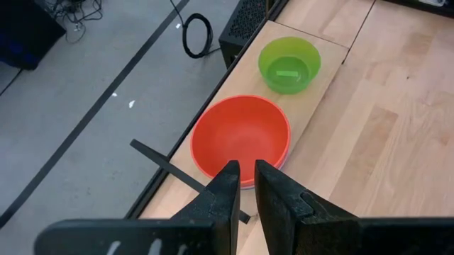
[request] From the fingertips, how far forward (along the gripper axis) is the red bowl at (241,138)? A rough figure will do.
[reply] Looks like 27 cm.
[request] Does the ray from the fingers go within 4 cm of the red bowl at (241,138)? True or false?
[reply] false
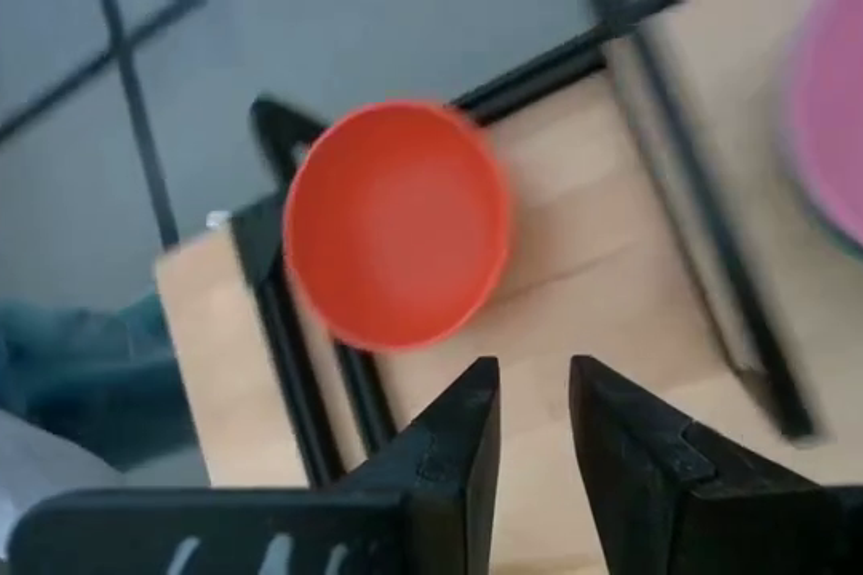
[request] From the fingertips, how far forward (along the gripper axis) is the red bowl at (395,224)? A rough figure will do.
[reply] Looks like 27 cm.
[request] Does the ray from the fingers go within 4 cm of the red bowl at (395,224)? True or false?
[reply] false
